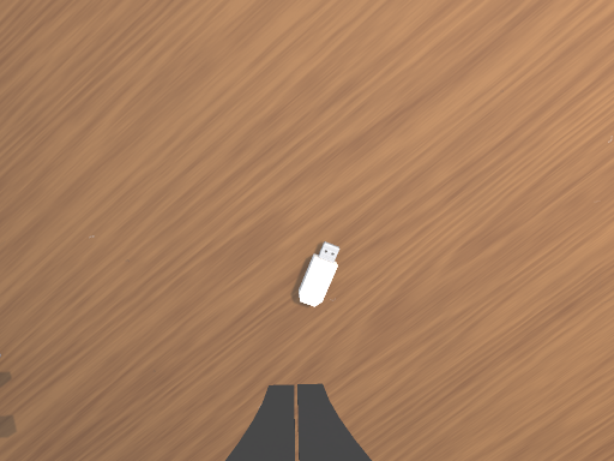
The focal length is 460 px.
I'm wondering how far point 608,47 is from the USB stick @ 319,275.
25 centimetres

Is the USB stick @ 319,275 less than 57 centimetres out from the lens? Answer yes or no.
yes

What distance separates point 593,138 from the camera?
32 centimetres

Tell me if point 356,205 is nearer to the camera than 40 centimetres. Answer yes or no.
yes

What depth would a depth sensor at the camera report for point 209,81?
31 centimetres

Which of point 515,15 and point 419,371 is at the greater distance from the camera?
point 419,371

If you measured straight from point 593,138 to point 515,15 with a ruler, what would you get?
10 centimetres

